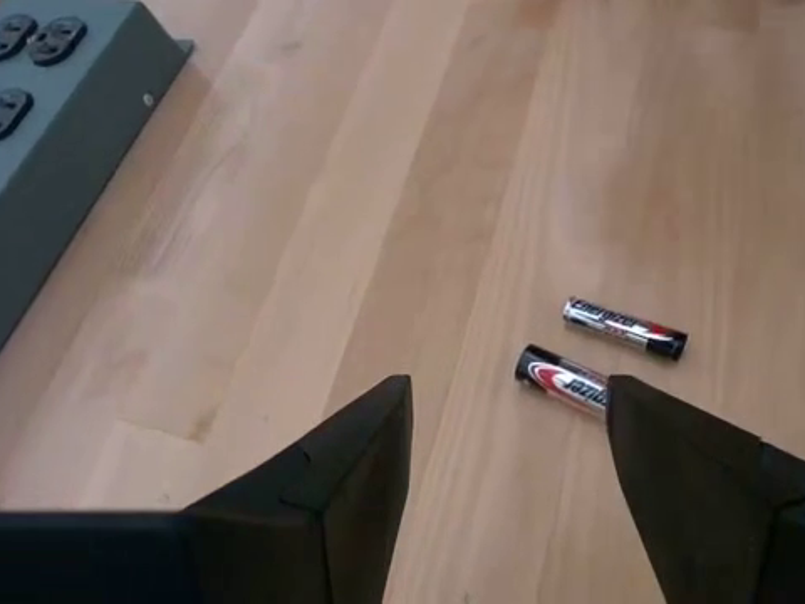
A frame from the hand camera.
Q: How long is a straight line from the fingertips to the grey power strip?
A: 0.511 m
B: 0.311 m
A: B: 0.311 m
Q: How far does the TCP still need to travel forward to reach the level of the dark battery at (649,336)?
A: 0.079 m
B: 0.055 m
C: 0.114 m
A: A: 0.079 m
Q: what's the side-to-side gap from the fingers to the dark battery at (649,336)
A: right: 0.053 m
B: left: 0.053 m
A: A: right: 0.053 m
